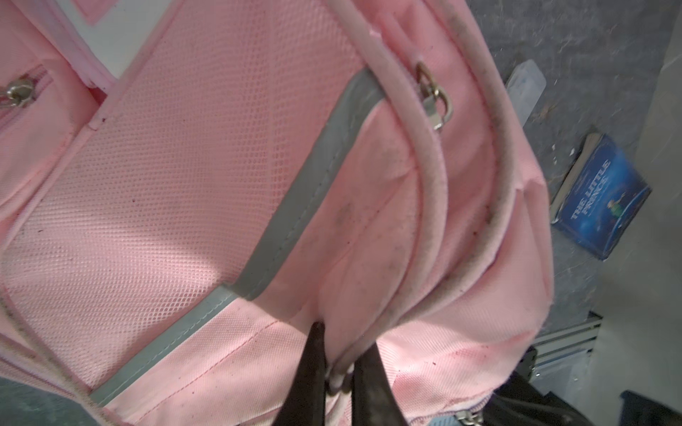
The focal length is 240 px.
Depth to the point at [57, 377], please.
12.1 centimeters
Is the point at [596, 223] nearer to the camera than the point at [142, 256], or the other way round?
The point at [142, 256]
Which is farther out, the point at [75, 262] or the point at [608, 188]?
The point at [608, 188]
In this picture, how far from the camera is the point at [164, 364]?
12.9 centimeters
